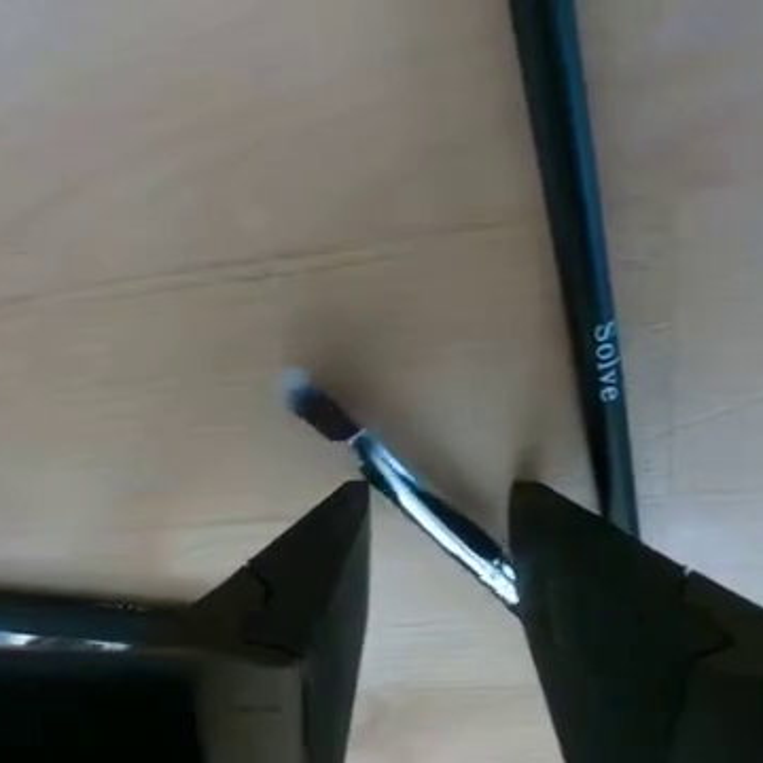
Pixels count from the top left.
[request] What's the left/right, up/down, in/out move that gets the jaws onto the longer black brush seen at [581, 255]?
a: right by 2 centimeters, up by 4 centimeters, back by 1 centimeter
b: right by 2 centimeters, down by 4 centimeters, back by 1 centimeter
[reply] a
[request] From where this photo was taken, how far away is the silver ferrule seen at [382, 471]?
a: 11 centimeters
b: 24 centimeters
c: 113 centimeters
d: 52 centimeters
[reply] a
